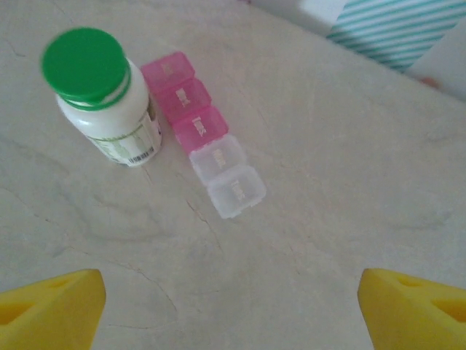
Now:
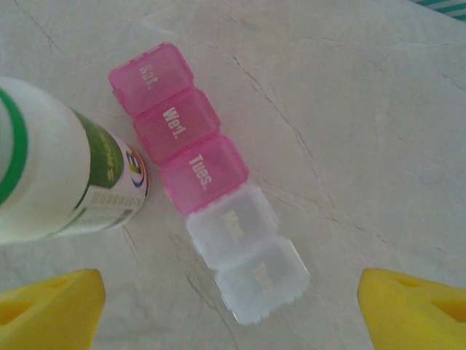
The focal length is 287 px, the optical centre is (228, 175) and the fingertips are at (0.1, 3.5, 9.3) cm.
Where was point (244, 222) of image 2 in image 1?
[226, 156]
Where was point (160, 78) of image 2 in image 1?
[174, 71]
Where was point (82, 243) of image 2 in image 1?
[113, 175]
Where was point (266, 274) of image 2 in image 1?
[239, 187]
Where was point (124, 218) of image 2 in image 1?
[148, 154]
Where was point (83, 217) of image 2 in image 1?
[138, 132]
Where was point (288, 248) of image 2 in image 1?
[253, 172]
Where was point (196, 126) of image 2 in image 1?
[196, 100]
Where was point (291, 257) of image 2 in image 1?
[255, 177]
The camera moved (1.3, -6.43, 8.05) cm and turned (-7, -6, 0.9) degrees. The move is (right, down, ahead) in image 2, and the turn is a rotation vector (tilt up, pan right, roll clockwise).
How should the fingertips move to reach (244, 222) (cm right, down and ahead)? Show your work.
In image 1: (226, 156)
Lens distortion: small
With the camera's turn undone = (226, 156) rotated by (7, 6, -0.9) degrees = (256, 120)
Parallax in y = 120 − 222 = -102 px
Pixels from centre = 120 − 175 = -55 px
Depth = (focal length × move down − pixels from centre × move ahead) ÷ parallax = (287 × (-6.43) − (-55) × 8.05) ÷ (-102) = (-1845.41 − (-442.75)) ÷ (-102) = -1402.66 ÷ (-102) = 13.8 cm
Right of the camera = (x − centre x) × depth ÷ focal length = (244 − 228) × 13.8 ÷ 287 = 0.8 cm
Down from the camera = (y − centre y) × depth ÷ focal length = (222 − 175) × 13.8 ÷ 287 = 2.3 cm
From the fingertips = (right, down, depth) − fingertips = (0.8, 2.3, 13.8) − (0.1, 3.5, 9.3) = (0.7, -1.2, 4.5) cm
Between the fingers? no
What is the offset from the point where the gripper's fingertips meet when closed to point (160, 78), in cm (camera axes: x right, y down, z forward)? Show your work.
In image 1: (174, 71)
Lens distortion: small
With the camera's turn undone = (174, 71) rotated by (7, 6, -0.9) degrees = (201, 32)
Parallax in y = 32 − 78 = -46 px
Pixels from centre = 32 − 175 = -143 px
Depth = (focal length × move down − pixels from centre × move ahead) ÷ parallax = (287 × (-6.43) − (-143) × 8.05) ÷ (-46) = (-1845.41 − (-1151.15)) ÷ (-46) = -694.26 ÷ (-46) = 15.1 cm
Right of the camera = (x − centre x) × depth ÷ focal length = (160 − 228) × 15.1 ÷ 287 = -3.6 cm
Down from the camera = (y − centre y) × depth ÷ focal length = (78 − 175) × 15.1 ÷ 287 = -5.1 cm
From the fingertips = (right, down, depth) − fingertips = (-3.6, -5.1, 15.1) − (0.1, 3.5, 9.3) = (-3.7, -8.6, 5.8) cm
Between the fingers? no
